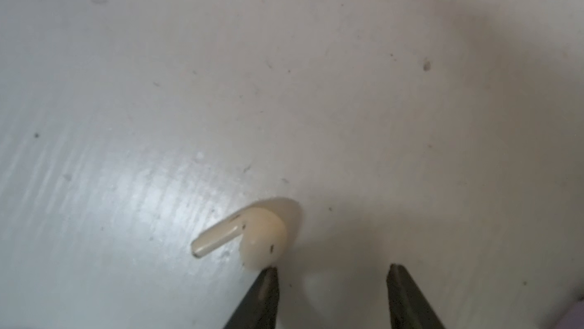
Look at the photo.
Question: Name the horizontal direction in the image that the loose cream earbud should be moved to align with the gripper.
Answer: Right

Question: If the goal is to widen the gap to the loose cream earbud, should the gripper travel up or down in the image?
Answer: Down

